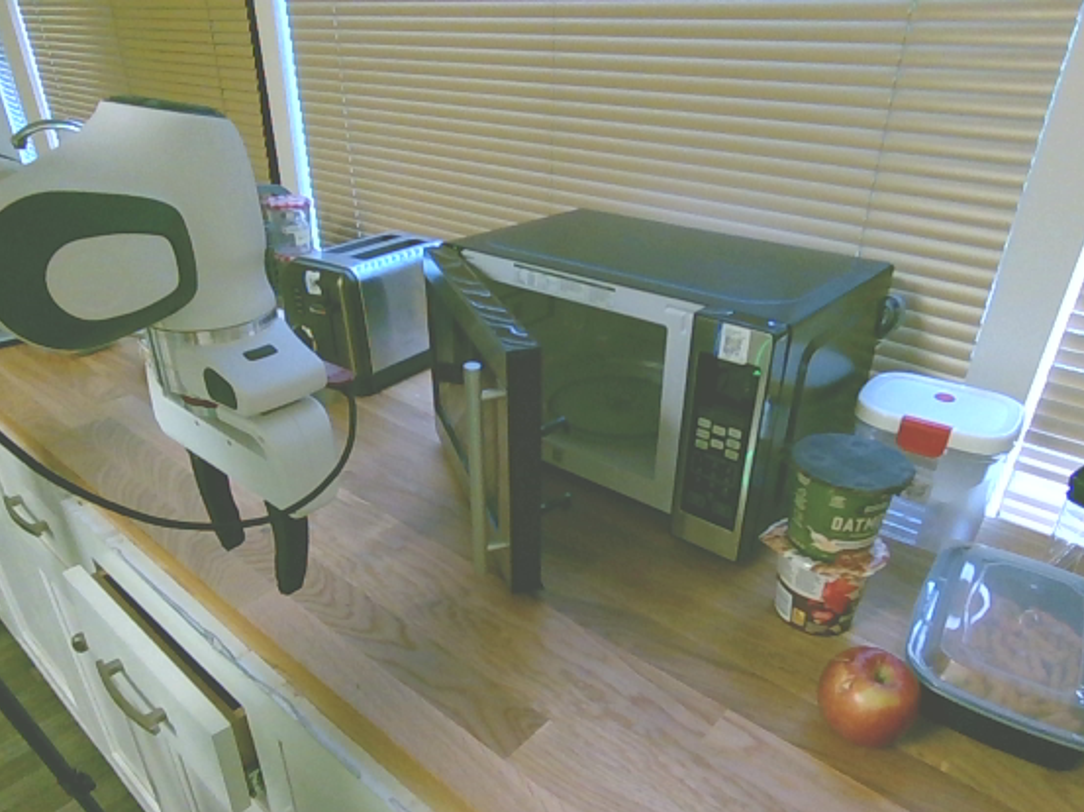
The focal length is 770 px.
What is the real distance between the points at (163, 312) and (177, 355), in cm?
5.4
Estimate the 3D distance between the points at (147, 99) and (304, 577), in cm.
34.3
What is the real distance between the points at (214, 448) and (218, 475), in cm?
6.2
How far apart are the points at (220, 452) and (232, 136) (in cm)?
21.6
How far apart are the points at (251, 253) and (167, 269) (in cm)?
6.5
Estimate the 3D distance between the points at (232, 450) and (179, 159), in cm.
19.4
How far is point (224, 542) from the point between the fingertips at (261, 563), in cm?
4.1
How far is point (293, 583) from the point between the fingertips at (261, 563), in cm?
4.9
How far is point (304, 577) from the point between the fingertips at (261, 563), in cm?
5.0
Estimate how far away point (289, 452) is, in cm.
49.5
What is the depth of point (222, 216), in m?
0.464
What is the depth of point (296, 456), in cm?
50.0
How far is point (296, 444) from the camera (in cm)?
49.9
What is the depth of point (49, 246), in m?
0.388
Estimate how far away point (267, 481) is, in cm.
52.5
